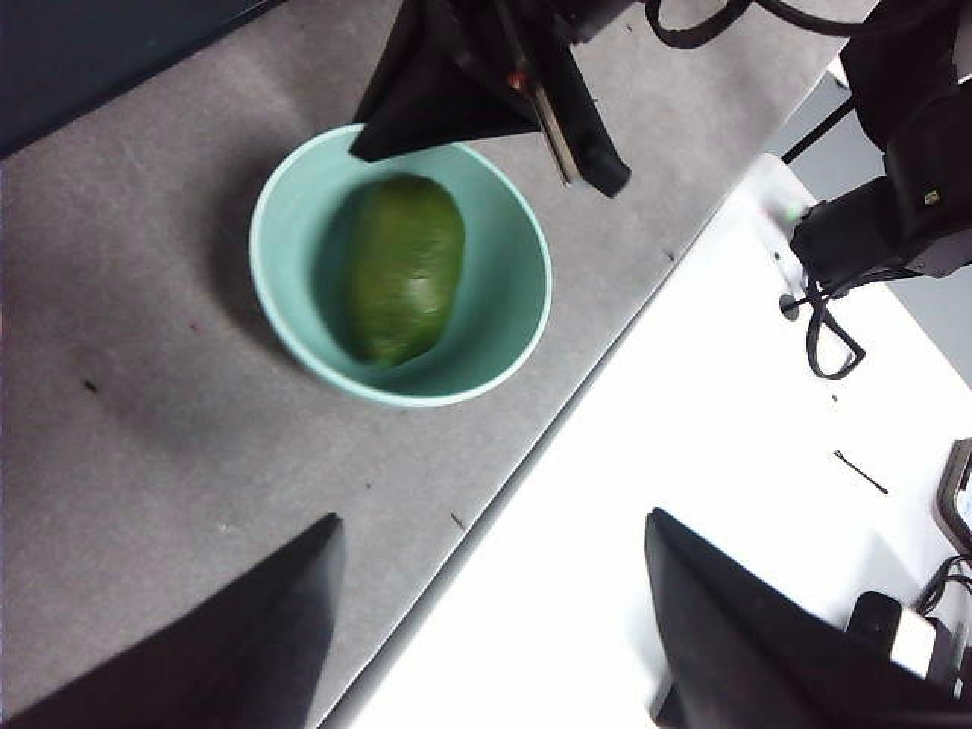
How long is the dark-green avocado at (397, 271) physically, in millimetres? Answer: I'd put the dark-green avocado at (397, 271) at 82 mm.
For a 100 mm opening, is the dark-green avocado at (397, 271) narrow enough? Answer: Yes.
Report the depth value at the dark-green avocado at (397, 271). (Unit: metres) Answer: Estimated at 0.282 m.
